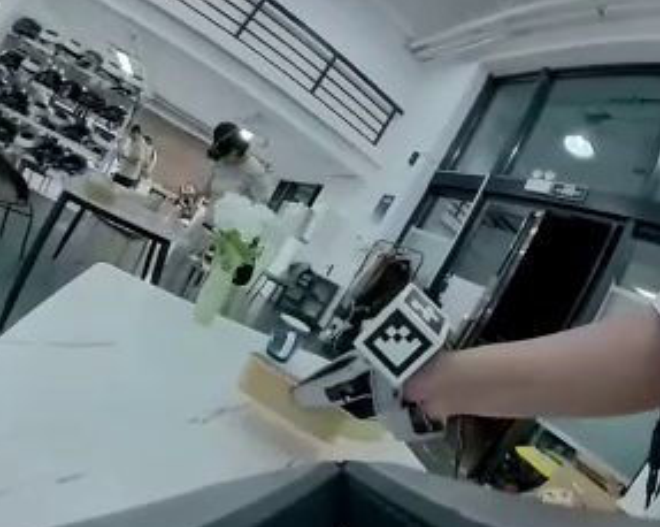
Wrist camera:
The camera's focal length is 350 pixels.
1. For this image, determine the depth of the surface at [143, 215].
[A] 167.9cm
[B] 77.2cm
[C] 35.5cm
[A] 167.9cm
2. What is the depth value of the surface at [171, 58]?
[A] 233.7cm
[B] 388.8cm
[B] 388.8cm
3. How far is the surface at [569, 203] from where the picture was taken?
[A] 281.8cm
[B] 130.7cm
[A] 281.8cm
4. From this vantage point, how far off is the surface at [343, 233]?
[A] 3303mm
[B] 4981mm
[B] 4981mm
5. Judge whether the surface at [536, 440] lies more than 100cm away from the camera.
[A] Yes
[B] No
[A] Yes
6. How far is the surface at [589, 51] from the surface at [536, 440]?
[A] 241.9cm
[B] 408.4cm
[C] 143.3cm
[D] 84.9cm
[B] 408.4cm
